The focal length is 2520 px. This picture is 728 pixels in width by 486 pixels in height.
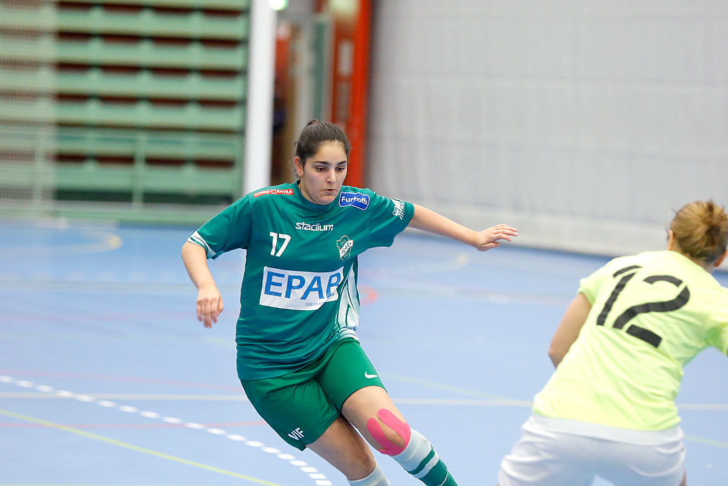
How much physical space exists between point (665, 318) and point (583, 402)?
35 cm

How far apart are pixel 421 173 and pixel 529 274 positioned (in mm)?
10296

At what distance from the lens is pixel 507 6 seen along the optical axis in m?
39.2

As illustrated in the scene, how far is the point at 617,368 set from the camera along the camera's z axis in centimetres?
722

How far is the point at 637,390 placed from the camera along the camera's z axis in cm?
715

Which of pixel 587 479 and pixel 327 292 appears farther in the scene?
pixel 327 292

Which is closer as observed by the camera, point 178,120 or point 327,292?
point 327,292

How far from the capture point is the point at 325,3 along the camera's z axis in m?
44.9

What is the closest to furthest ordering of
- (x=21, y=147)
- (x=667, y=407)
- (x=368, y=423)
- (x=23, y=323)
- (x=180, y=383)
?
(x=667, y=407), (x=368, y=423), (x=180, y=383), (x=23, y=323), (x=21, y=147)

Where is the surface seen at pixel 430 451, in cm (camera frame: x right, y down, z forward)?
(25, 79, 951)

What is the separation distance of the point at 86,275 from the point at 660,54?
10977mm

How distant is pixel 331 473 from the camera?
12525mm

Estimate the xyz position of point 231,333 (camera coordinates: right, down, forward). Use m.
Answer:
(-1.12, 0.76, 21.38)

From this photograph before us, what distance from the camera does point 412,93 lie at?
4245cm

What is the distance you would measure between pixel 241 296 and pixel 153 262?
2114cm

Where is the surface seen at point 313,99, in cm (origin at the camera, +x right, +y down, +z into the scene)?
(-91, -258, 4556)

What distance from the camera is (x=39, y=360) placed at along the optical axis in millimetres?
17883

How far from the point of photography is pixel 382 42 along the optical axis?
1710 inches

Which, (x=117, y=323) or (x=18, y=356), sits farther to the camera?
(x=117, y=323)

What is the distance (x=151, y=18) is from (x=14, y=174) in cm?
360

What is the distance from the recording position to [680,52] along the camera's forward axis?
3463 cm

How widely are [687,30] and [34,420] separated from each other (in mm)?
21610

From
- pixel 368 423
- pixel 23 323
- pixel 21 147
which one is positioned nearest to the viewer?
pixel 368 423
